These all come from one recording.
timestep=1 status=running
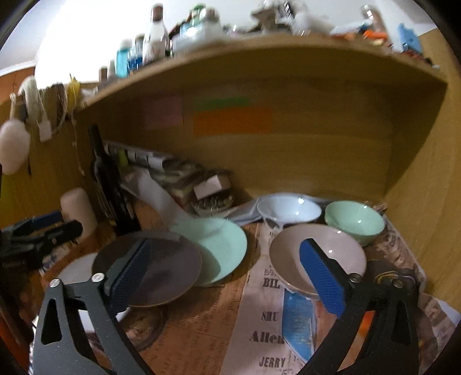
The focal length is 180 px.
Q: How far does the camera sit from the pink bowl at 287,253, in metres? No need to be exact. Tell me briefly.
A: It's about 0.28 meters away.
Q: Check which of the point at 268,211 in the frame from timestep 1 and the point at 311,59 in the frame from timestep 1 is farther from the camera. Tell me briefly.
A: The point at 268,211 in the frame from timestep 1 is the more distant one.
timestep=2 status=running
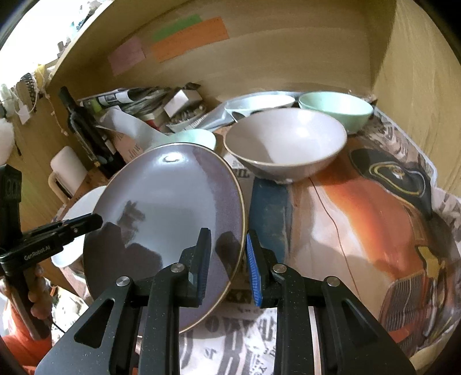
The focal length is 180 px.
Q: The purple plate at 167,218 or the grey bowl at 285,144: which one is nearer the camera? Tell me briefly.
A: That's the purple plate.
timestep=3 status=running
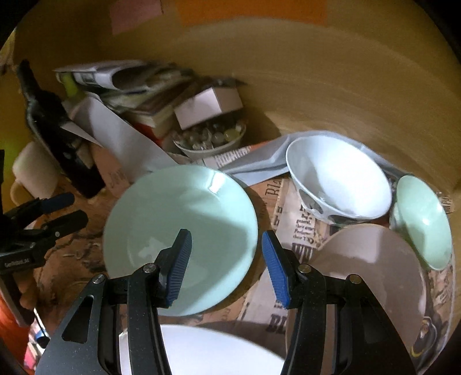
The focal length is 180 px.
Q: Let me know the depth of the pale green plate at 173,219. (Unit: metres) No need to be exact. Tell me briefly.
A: The pale green plate at 173,219 sits about 0.21 meters away.
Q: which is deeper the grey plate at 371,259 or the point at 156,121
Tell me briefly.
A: The point at 156,121 is farther.
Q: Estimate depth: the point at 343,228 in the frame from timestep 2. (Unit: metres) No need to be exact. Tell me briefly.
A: 0.14 meters, roughly.
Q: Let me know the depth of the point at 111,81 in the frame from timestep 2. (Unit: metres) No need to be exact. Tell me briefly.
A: I'd estimate 0.42 meters.
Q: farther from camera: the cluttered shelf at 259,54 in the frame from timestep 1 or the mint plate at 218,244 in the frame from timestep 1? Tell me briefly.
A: The mint plate is deeper.
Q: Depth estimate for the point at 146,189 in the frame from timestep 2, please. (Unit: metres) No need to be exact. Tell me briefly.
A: Roughly 0.20 meters.
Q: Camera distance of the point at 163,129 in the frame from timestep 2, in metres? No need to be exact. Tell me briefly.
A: It's about 0.41 meters away.
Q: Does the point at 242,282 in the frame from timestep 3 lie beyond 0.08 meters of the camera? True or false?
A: True.
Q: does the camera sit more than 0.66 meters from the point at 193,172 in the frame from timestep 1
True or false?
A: False.
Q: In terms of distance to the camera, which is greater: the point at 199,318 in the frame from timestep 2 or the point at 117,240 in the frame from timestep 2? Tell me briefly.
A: Farther: the point at 117,240 in the frame from timestep 2
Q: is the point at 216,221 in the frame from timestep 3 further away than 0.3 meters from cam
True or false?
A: False.
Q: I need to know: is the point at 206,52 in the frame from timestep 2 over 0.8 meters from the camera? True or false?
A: False.
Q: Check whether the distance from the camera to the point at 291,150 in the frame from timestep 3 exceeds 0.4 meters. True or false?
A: False.
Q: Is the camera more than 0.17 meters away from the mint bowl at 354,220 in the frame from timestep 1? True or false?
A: True.
